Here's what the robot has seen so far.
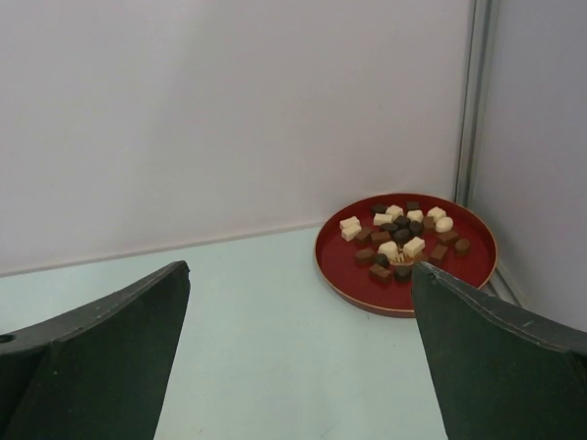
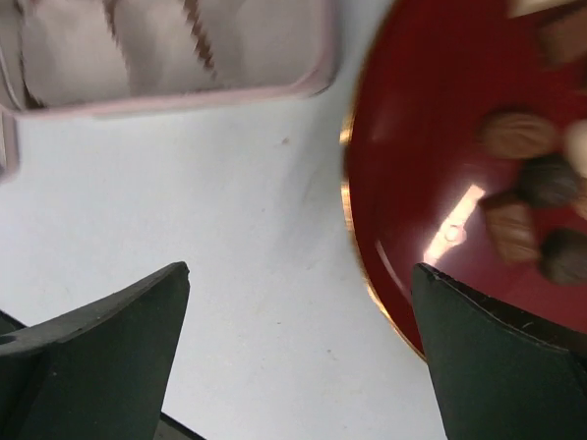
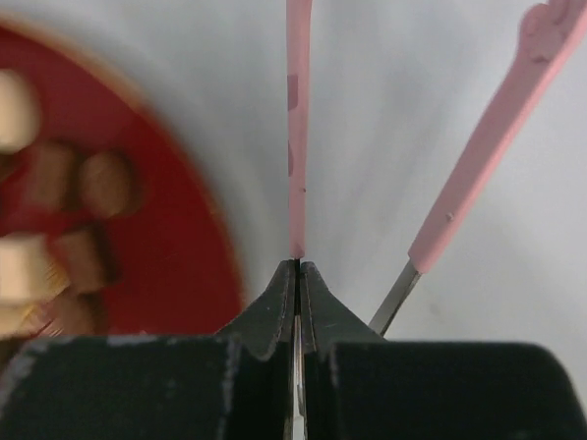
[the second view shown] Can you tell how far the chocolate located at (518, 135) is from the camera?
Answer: Approximately 18.6 cm.
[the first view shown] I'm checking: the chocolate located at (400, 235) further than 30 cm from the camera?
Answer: yes
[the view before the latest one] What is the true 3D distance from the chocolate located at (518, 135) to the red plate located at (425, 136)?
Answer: About 4.5 cm, straight-line.
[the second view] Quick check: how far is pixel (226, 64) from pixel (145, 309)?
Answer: roughly 14.0 cm
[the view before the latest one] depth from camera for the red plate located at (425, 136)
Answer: That's 21.0 cm.
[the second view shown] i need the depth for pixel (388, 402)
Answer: Pixel (388, 402) sits about 26.1 cm away.
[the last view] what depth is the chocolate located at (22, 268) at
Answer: Maybe 21.0 cm.
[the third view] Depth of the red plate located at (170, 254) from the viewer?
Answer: 21.2 cm or so.
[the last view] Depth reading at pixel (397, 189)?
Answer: Roughly 18.9 cm from the viewpoint.
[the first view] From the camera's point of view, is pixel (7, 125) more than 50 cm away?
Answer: yes
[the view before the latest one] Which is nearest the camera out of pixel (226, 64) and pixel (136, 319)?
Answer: Pixel (136, 319) is nearer.
